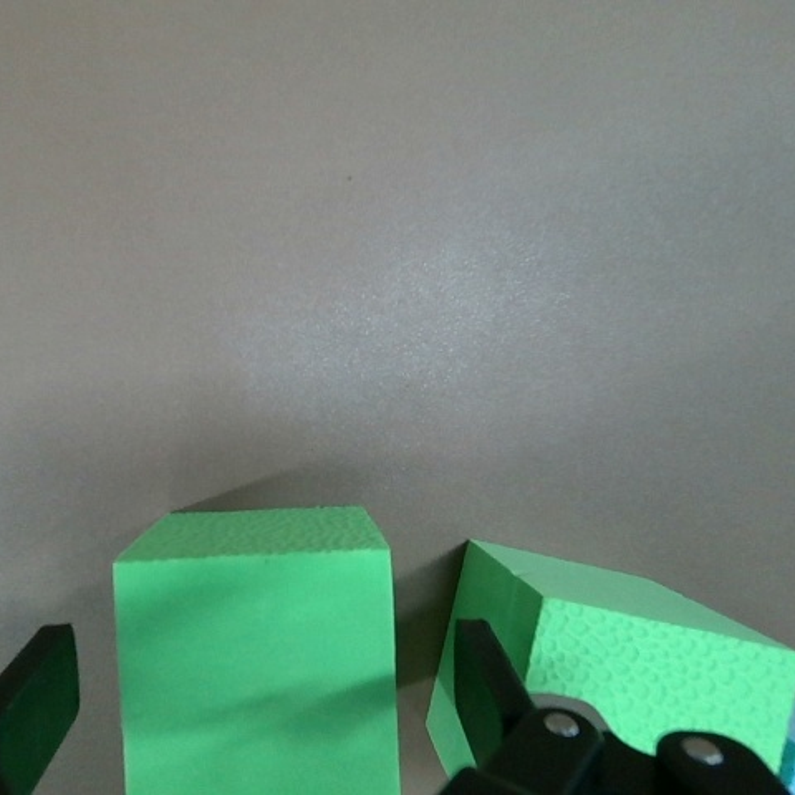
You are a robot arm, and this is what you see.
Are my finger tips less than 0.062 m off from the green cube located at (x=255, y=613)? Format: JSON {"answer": true}
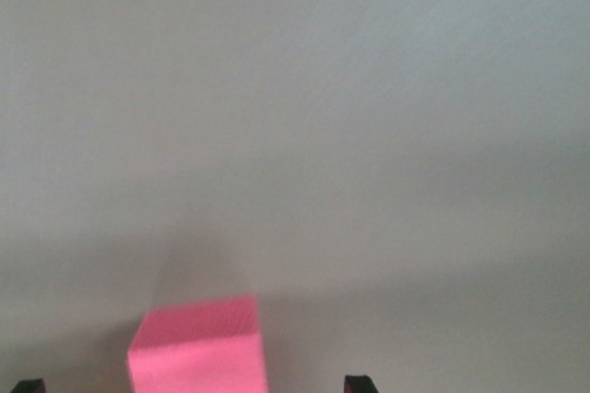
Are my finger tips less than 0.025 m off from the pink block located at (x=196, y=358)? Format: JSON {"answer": false}
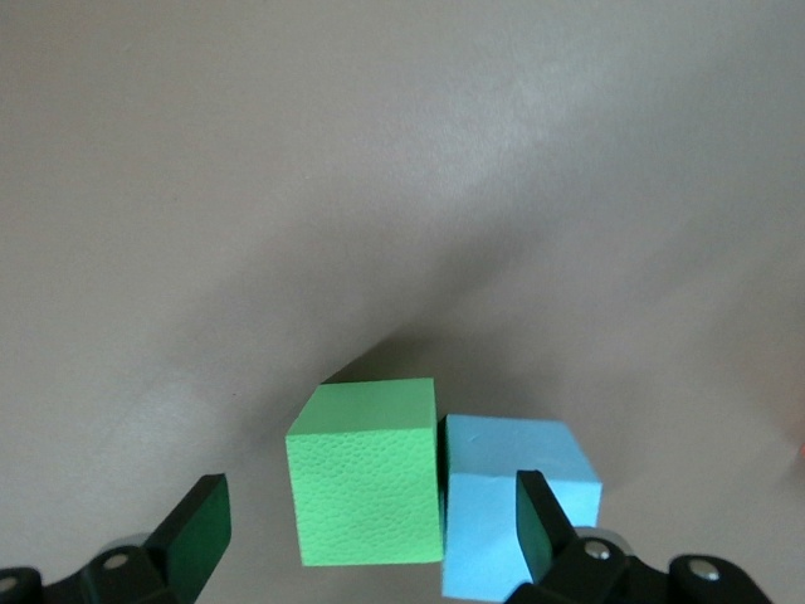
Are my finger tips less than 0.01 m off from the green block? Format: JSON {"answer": false}
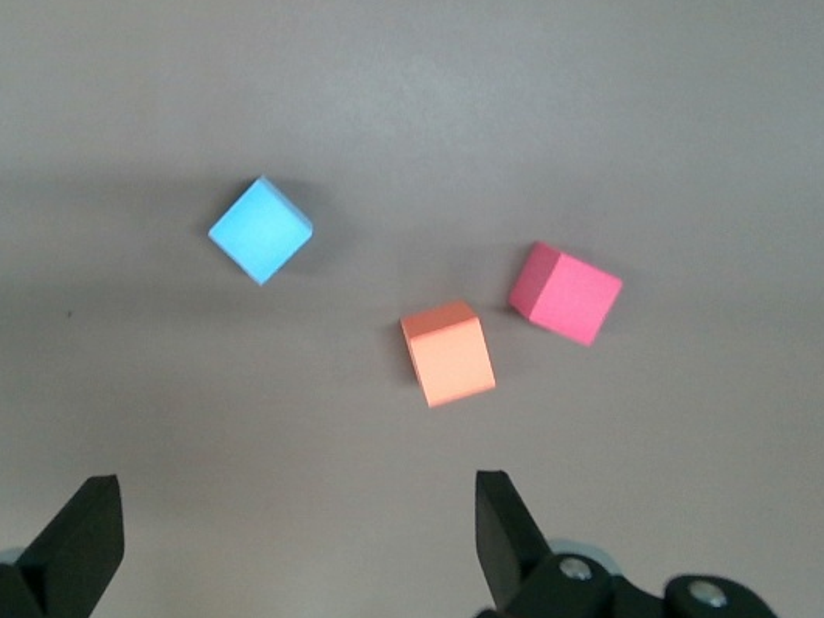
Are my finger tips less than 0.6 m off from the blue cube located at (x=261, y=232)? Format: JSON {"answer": true}
